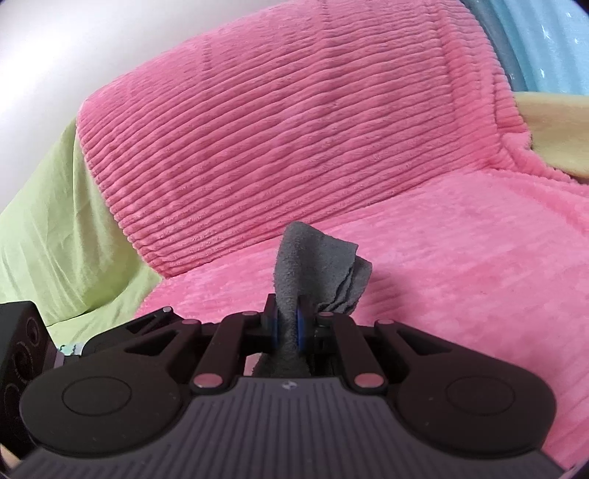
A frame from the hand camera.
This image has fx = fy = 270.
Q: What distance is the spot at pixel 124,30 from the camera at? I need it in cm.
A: 48.8 cm
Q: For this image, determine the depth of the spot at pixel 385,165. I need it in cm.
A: 44.5 cm
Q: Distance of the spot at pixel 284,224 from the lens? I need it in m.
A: 0.479 m
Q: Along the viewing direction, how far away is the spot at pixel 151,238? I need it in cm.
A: 49.2 cm
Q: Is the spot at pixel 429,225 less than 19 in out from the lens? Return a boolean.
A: true
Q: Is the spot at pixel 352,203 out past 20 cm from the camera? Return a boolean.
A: true
